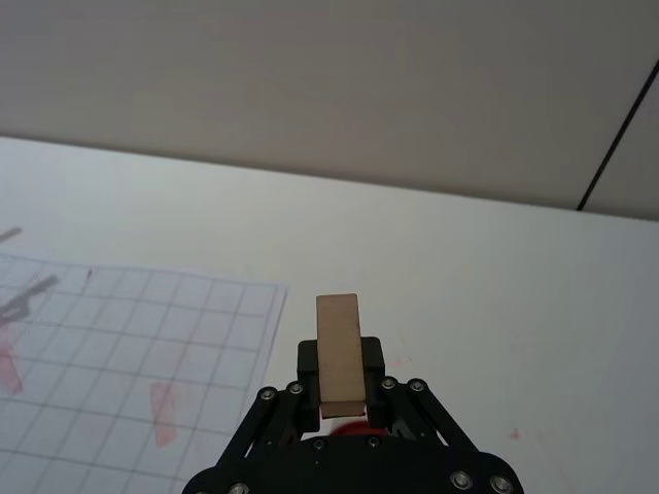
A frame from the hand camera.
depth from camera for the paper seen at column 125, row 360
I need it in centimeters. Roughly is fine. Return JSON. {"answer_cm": 29}
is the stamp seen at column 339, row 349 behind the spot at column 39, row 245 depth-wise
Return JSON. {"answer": false}
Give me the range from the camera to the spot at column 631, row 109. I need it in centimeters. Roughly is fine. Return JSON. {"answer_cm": 31}
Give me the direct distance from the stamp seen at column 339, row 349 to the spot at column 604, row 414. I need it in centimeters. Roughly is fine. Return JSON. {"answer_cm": 21}
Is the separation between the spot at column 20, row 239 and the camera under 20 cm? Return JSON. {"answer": false}
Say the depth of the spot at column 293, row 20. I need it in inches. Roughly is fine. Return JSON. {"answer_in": 12}
